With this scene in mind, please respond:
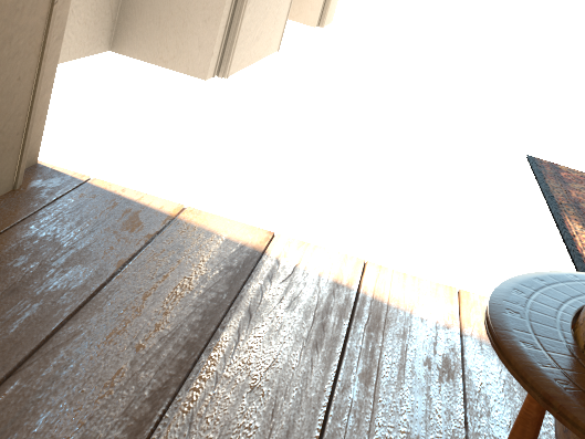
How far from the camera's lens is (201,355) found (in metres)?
3.67

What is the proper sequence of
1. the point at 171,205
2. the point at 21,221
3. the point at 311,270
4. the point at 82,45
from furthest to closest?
the point at 82,45
the point at 171,205
the point at 311,270
the point at 21,221

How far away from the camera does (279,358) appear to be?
3.81 metres

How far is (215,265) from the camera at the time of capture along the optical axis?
459 cm

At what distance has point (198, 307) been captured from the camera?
408 centimetres

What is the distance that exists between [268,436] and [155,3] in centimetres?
638

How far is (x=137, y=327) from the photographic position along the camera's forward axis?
375 centimetres

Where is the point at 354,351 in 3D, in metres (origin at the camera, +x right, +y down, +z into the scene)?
(0.26, 0.55, 4.08)

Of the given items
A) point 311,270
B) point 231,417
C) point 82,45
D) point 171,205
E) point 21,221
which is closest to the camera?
point 231,417

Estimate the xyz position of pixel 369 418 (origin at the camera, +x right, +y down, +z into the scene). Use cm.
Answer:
(28, 72, 354)

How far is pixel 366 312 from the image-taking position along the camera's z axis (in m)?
4.54

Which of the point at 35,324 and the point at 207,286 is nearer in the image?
the point at 35,324

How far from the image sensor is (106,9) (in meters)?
8.66

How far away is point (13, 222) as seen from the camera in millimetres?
4446

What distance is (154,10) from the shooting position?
894 centimetres

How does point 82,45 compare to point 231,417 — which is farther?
point 82,45

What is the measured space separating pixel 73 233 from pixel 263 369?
1295 mm

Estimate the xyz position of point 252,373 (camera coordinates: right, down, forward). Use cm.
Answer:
(-14, 57, 364)

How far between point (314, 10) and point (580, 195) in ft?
28.7

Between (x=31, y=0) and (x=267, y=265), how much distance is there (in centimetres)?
159

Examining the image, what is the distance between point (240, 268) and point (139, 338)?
1.05m

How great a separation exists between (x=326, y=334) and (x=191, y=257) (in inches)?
32.4

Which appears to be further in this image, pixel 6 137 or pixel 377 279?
pixel 377 279
